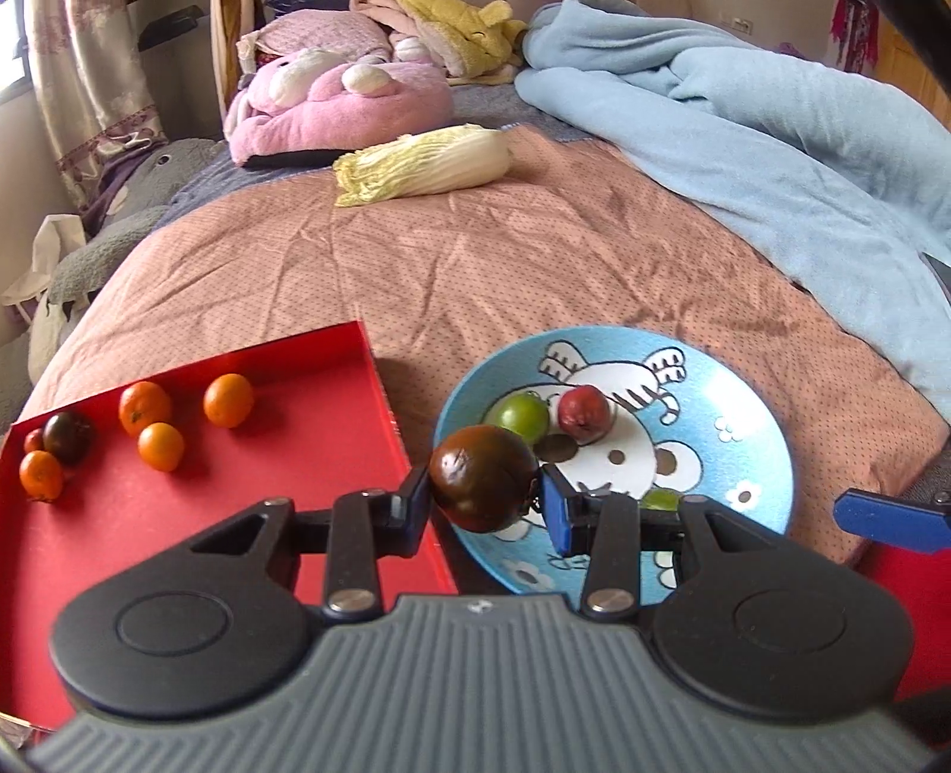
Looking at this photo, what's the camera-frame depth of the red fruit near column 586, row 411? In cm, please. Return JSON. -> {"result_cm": 24.7}
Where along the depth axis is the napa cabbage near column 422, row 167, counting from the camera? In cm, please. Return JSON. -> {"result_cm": 46.3}
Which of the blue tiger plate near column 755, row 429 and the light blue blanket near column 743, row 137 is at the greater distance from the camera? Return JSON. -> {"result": "light blue blanket"}
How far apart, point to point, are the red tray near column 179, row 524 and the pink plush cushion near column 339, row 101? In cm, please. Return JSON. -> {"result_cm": 55.5}
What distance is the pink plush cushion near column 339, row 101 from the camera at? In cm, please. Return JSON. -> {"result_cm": 51.2}
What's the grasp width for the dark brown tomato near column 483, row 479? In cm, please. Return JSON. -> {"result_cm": 3.4}
